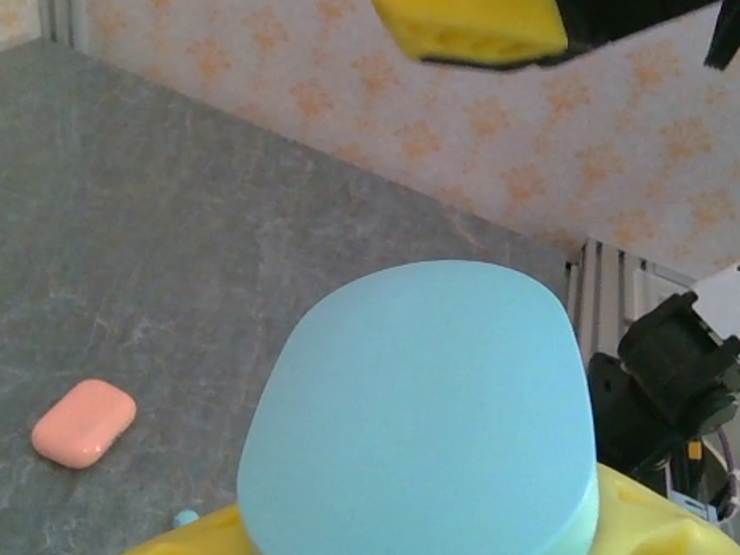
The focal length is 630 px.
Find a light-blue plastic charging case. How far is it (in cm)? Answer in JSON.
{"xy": [420, 490], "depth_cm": 6.1}
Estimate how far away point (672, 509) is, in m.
0.075
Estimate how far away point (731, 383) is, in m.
0.432
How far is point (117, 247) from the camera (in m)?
0.544
